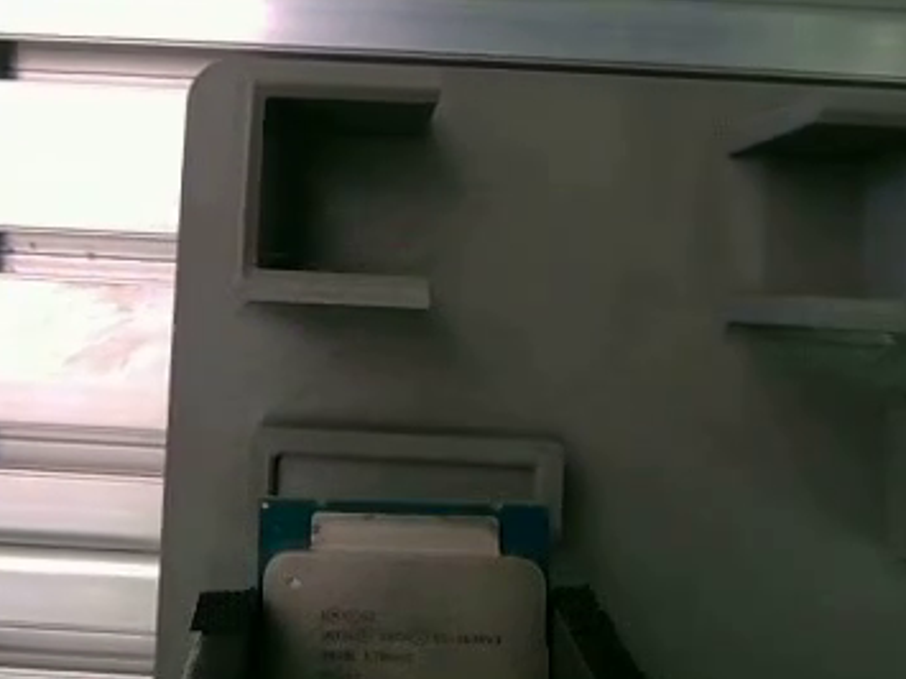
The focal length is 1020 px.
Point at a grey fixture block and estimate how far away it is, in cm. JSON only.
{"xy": [874, 210], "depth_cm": 19.4}
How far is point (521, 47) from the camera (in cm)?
20.8
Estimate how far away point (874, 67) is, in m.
0.21
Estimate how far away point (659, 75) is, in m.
0.21
